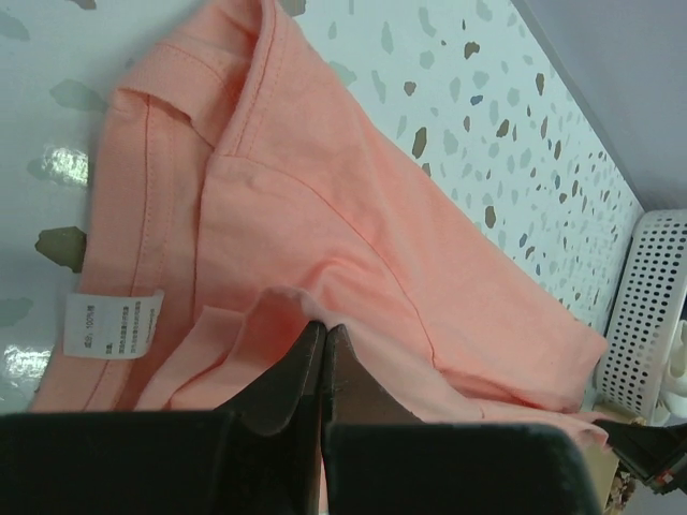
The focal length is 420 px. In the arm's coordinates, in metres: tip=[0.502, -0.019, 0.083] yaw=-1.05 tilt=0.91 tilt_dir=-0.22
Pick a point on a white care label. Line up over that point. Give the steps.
White care label: at (105, 327)
Going straight down, the gripper lands at: (263, 301)
Offset right in the image ≈ -0.060 m
Offset up in the image ≈ 0.001 m
Image right, in the arm's axes = (cos(yaw), sin(yaw)) = (cos(-1.05), sin(-1.05)) = (0.498, -0.867)
Image up, in the arm's axes = (-sin(yaw), cos(yaw)) = (0.867, 0.498)
Move = offset right × image right + offset up × image up = -0.060 × (0.498, -0.867) + 0.001 × (0.867, 0.498) = (-0.029, 0.053) m
Target = tip + move = (0.502, -0.019) + (-0.029, 0.053) = (0.473, 0.034) m
Length of the move = √((-0.029)² + 0.053²) = 0.060 m
Lined up to begin with (within 0.02 m)? 0.060 ≥ 0.02, so no
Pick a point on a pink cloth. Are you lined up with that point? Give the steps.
Pink cloth: at (253, 197)
Going straight down, the gripper lands at: (263, 301)
Offset right in the image ≈ 0.006 m (measured in the arm's xy plane; from this camera angle, the point appears left of the landing spot)
Offset up in the image ≈ 0.043 m
Image right, in the arm's axes = (cos(yaw), sin(yaw)) = (cos(-1.05), sin(-1.05)) = (0.498, -0.867)
Image up, in the arm's axes = (-sin(yaw), cos(yaw)) = (0.867, 0.498)
Move = offset right × image right + offset up × image up = 0.006 × (0.498, -0.867) + 0.043 × (0.867, 0.498) = (0.040, 0.016) m
Target = tip + move = (0.502, -0.019) + (0.040, 0.016) = (0.542, -0.003) m
Length of the move = √(0.040² + 0.016²) = 0.043 m
Lined up (within 0.02 m)? 0.043 ≥ 0.02, so no
